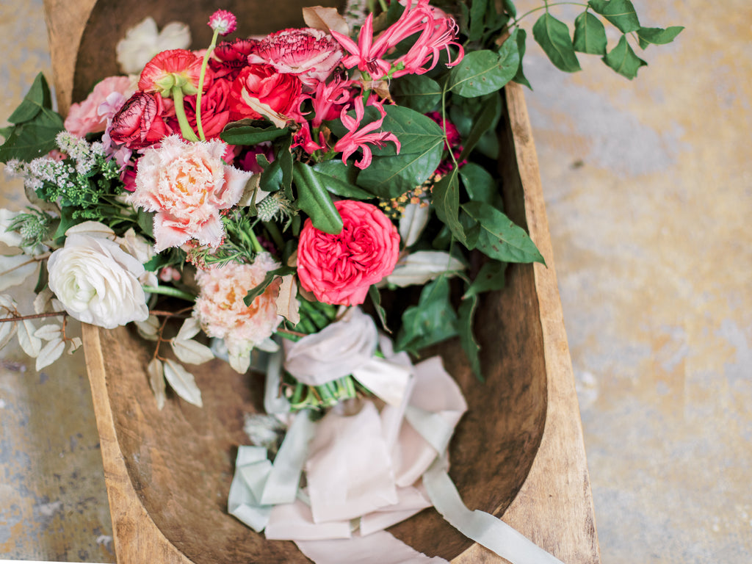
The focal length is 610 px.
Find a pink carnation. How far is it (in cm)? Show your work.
Position in the image: (186, 191)
Edge pixels: (182, 244), (191, 143)
Apparent span = √((191 − 182)² + (244 − 143)²) = 101 px
True span ≈ 5.9 cm
Depth = focal length × true span ÷ apparent span = 610 × 5.9 ÷ 101 = 35.6 cm
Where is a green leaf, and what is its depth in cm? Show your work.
Position in the image: (469, 335)
Edge pixels: (465, 299), (475, 377)
Apparent span = √((475 − 465)² + (377 − 299)²) = 79 px
True span ≈ 6.6 cm
Depth = focal length × true span ÷ apparent span = 610 × 6.6 ÷ 79 = 51.0 cm
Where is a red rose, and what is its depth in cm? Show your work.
Position in the image: (347, 254)
Edge pixels: (308, 290), (388, 218)
Apparent span = √((388 − 308)² + (290 − 218)²) = 108 px
True span ≈ 7.1 cm
Depth = focal length × true span ÷ apparent span = 610 × 7.1 ÷ 108 = 40.1 cm
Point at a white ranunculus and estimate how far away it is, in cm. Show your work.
Position in the image: (98, 282)
Edge pixels: (57, 250), (145, 319)
Apparent span = √((145 − 57)² + (319 − 250)²) = 112 px
True span ≈ 7.2 cm
Depth = focal length × true span ÷ apparent span = 610 × 7.2 ÷ 112 = 39.2 cm
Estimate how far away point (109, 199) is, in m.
0.425
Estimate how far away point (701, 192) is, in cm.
62.1
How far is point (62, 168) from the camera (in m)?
0.386
